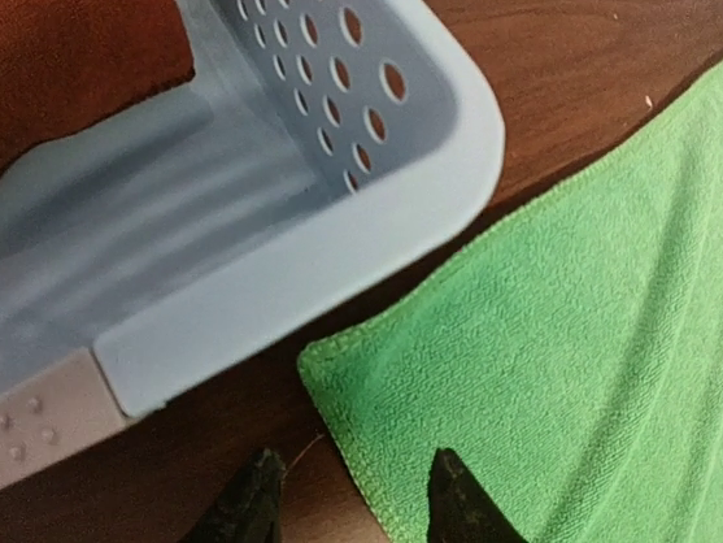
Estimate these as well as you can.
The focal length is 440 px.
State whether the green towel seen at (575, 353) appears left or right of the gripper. Easy: right.
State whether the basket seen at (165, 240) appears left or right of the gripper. Easy: left.
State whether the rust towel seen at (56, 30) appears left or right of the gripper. Easy: left.
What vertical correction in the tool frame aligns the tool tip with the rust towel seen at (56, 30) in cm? Offset is 10.3 cm up.
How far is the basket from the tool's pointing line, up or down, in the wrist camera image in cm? Moving 3.4 cm up aligns it.
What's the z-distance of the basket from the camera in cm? 13.1 cm.
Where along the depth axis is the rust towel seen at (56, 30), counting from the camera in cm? Close to 9.3 cm.
